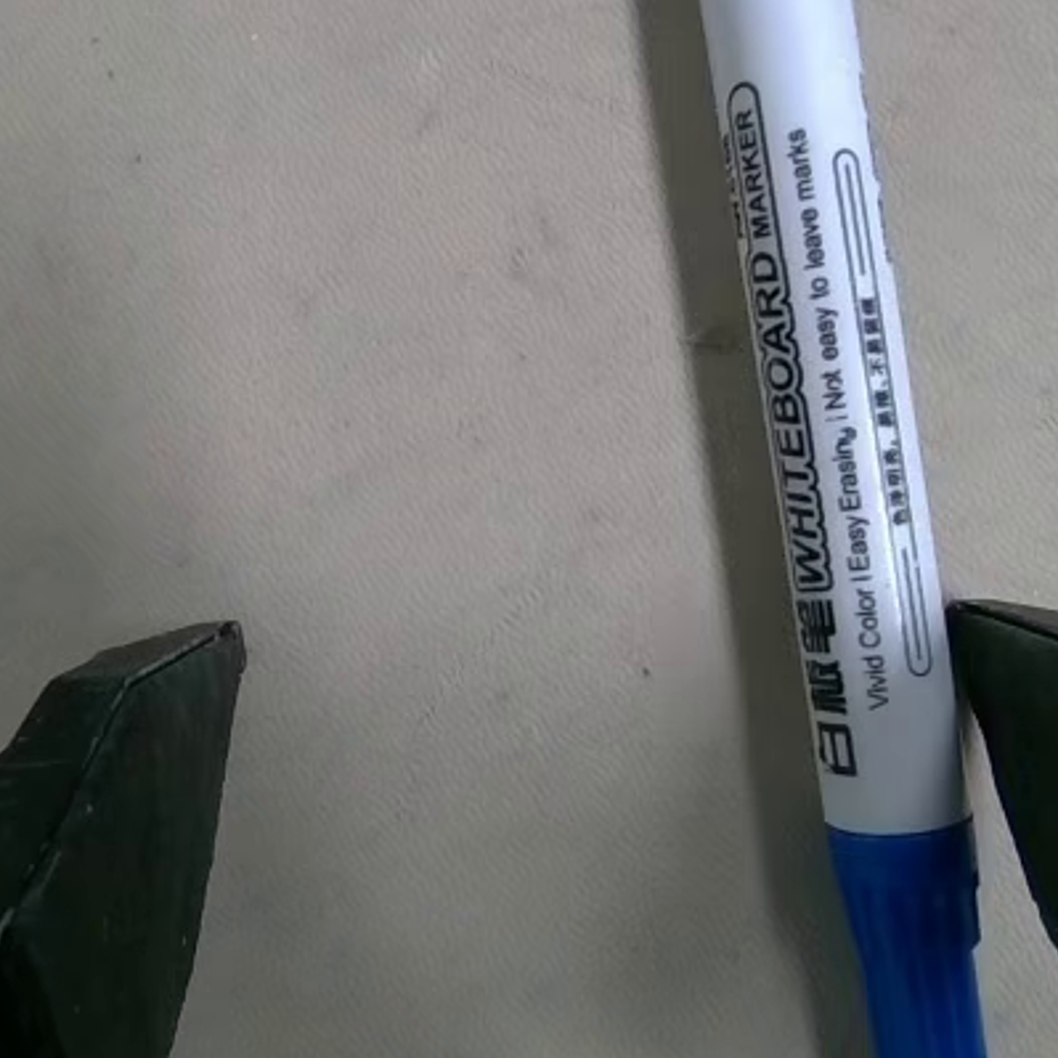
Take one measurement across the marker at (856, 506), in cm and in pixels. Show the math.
Real span ≈ 1.3 cm
Edges: (780, 518), (927, 495)
Span in pixels = √((927 - 780)² + (518 - 495)²) = 149 px
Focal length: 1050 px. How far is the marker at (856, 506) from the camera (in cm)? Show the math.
Depth = focal length · real span / span in pixels = 1050 · 1.3 / 149 = 9.2 cm
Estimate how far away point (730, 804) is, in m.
0.108
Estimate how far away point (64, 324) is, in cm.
10.8
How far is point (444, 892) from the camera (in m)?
0.107
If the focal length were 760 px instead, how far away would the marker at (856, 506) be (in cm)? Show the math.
Depth = focal length · real span / span in pixels = 760 · 1.3 / 149 = 6.6 cm
